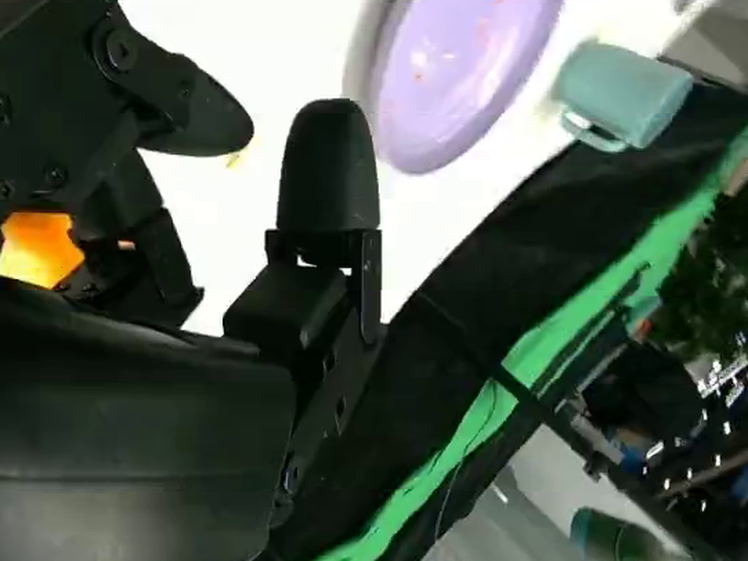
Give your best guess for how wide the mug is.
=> About 0.120 metres.
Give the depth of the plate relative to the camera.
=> About 0.377 metres.
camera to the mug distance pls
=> About 0.504 metres.
